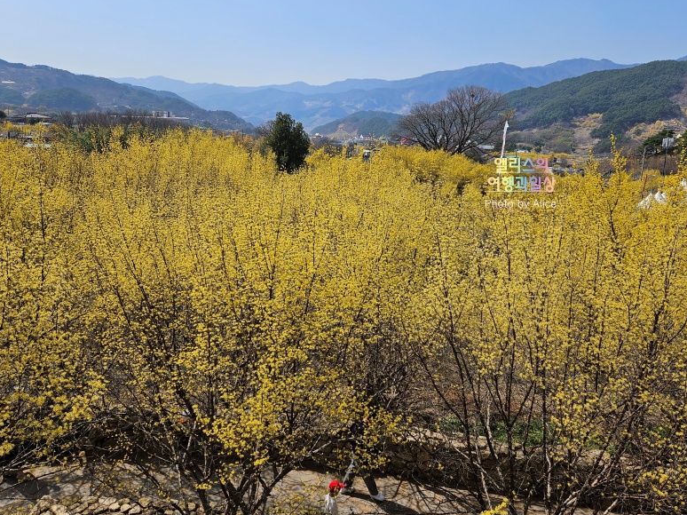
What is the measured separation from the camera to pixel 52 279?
27.0ft

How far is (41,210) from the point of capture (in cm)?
1149

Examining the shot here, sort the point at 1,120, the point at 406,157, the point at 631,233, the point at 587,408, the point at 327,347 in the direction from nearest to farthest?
the point at 587,408
the point at 327,347
the point at 631,233
the point at 406,157
the point at 1,120

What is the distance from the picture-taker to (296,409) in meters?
7.26

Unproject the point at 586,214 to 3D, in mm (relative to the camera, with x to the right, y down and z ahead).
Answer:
(7019, -1264, 12168)

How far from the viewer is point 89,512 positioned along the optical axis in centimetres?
831

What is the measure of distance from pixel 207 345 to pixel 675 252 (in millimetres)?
9045

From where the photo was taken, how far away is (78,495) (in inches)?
346

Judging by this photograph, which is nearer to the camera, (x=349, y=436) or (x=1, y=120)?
(x=349, y=436)

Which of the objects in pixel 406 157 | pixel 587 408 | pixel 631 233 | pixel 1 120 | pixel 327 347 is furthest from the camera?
pixel 1 120

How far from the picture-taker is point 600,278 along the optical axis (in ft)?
26.7

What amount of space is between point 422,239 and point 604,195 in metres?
5.26

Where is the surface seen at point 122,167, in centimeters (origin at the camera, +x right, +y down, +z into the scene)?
(-1060, -434, 1962)

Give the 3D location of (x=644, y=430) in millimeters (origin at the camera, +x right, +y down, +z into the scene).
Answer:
(5266, 3004, 7580)

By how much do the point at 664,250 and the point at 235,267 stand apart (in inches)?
319

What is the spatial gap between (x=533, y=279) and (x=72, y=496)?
10336mm

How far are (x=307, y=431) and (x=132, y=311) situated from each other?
14.7 ft

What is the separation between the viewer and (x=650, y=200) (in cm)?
1243

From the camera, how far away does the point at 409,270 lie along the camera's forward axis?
11534 millimetres

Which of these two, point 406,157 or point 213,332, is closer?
point 213,332

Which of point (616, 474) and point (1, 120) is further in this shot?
point (1, 120)

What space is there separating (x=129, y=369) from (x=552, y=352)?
26.3 ft

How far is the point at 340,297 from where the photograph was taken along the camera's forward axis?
777 cm
